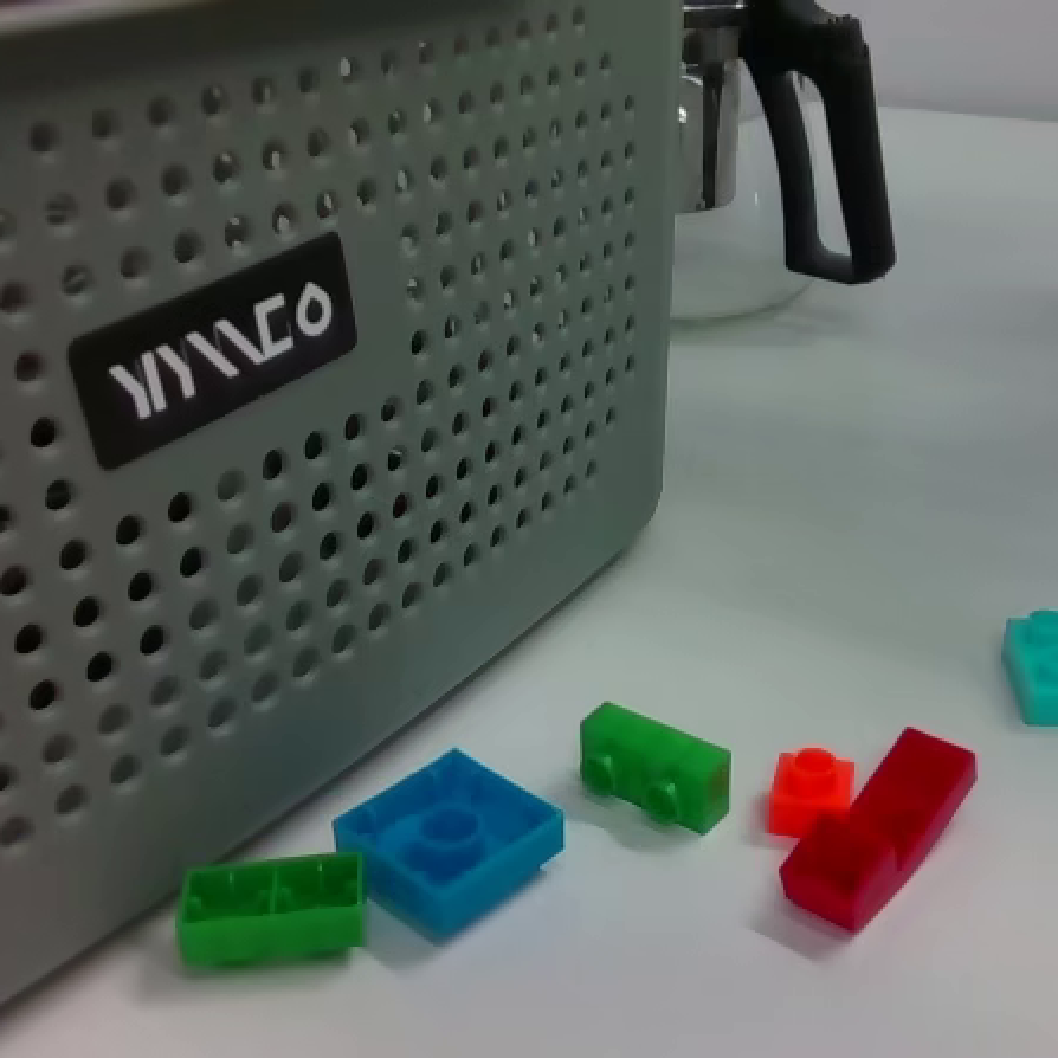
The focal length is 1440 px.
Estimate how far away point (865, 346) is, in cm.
53.4
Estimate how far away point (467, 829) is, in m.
0.282
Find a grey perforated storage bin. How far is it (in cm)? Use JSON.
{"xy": [268, 306], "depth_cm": 24.5}
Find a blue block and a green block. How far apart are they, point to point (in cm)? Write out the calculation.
Blue block: pixel (450, 839), depth ≈ 28.3 cm
Green block: pixel (647, 763), depth ≈ 29.1 cm
Offset across the image ≈ 4.1 cm
Depth offset = 29.1 − 28.3 = 0.8 cm
Distance = √(offset across the image² + depth offset²) = √(4.1² + 0.8²) = 4.2 cm
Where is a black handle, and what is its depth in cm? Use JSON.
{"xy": [829, 46], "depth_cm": 49.4}
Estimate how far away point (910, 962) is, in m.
0.260
